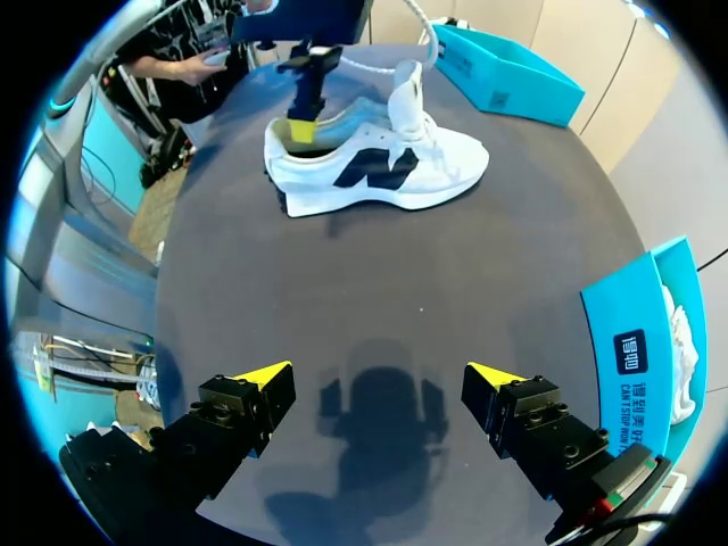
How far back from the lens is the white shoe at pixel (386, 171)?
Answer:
25.9 cm
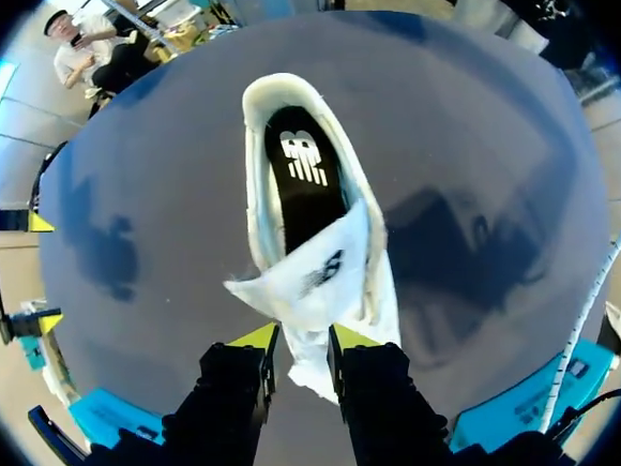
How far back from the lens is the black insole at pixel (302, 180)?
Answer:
19.0 cm
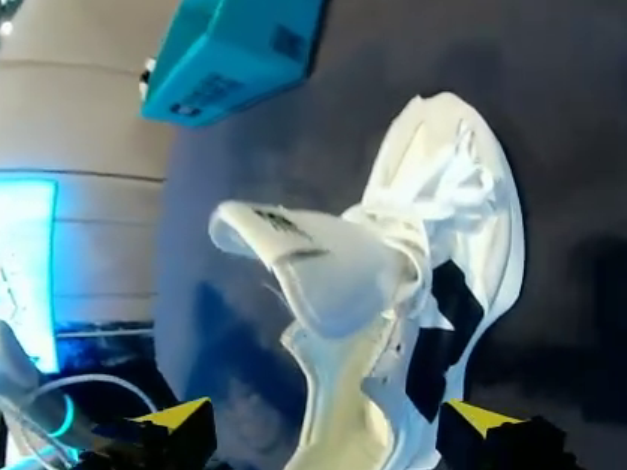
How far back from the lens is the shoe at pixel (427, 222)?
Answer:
14.2 cm
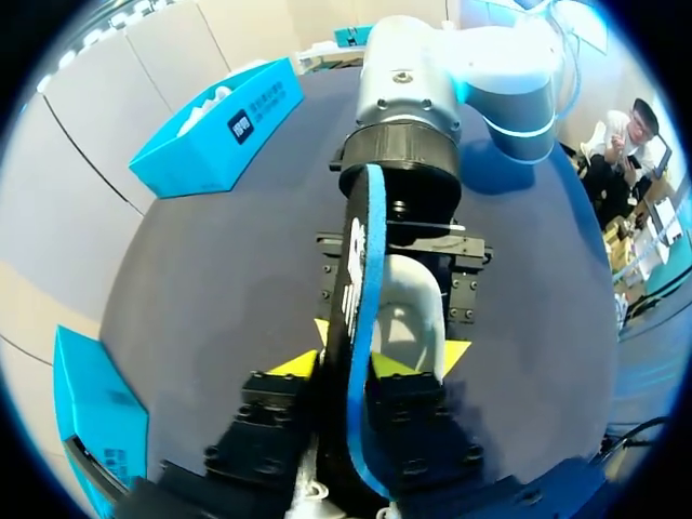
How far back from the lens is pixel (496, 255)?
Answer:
21.5 cm
